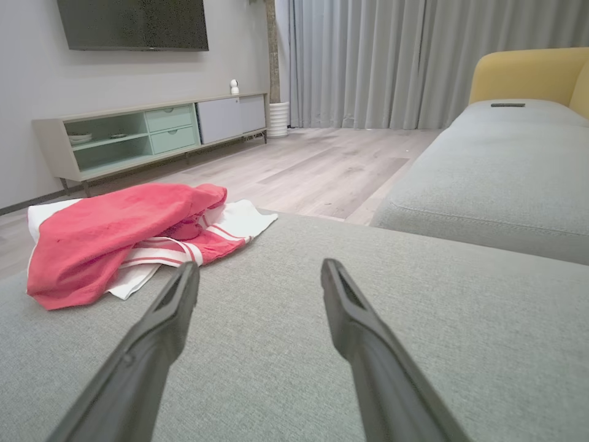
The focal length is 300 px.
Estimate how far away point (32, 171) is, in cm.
194.7
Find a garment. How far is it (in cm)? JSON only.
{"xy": [115, 234], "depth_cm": 34.9}
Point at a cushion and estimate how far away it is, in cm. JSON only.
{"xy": [521, 326], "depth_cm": 22.9}
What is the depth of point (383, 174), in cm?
194.1
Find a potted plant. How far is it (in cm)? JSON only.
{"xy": [278, 106], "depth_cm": 338.3}
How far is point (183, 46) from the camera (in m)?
2.515
